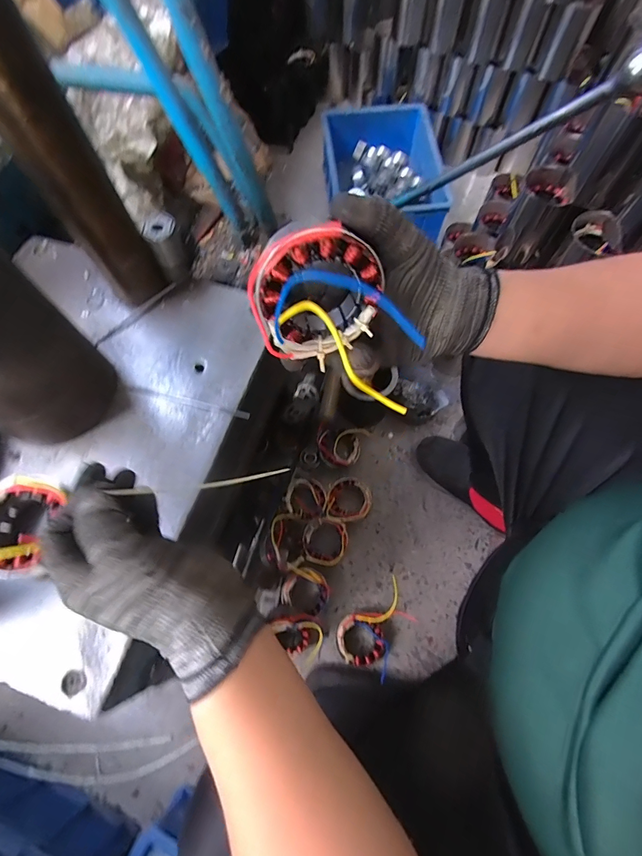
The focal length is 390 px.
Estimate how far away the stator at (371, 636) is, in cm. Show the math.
Endpoints: (395, 576), (347, 664)
Real span: about 18.5 cm
Span in pixels = sqrt((395 - 347)^2 + (664 - 576)^2) = 100 px
Depth = focal length * real span / span in pixels = 390 * 18.5 / 100 = 72.2 cm
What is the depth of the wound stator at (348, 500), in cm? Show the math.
Endpoints: (325, 502), (371, 502)
Real span: about 9.5 cm
Span in pixels = 371 - 325 = 46 px
Depth = focal length * real span / span in pixels = 390 * 9.5 / 46 = 80.5 cm
